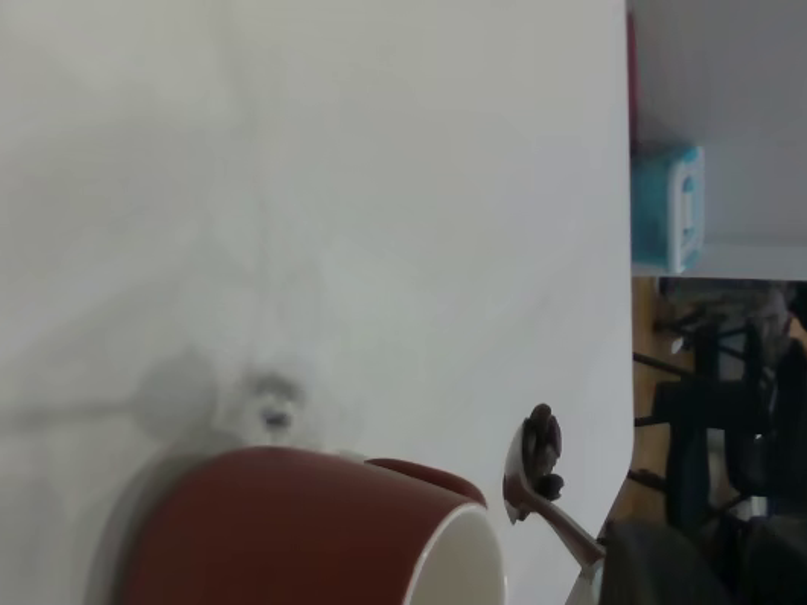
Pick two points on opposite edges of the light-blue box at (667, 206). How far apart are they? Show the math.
Physical size ≈ 19.0 cm
Endpoints: (667, 145), (667, 273)
Size in pixels = 273 - 145 = 128 px
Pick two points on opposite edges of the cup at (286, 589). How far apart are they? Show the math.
Physical size ≈ 11.1 cm
Endpoints: (118, 589), (504, 589)
Size in pixels = 504 - 118 = 386 px
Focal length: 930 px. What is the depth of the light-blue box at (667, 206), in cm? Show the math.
Distance from the camera = focal length · physical size / size in pixels = 930 · 19.0 / 128 = 138.0 cm
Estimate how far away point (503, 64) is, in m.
0.463
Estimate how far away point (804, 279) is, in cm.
139.8
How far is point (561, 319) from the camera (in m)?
0.589
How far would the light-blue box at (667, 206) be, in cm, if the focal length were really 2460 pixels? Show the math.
Distance from the camera = focal length · physical size / size in pixels = 2460 · 19.0 / 128 = 365.2 cm
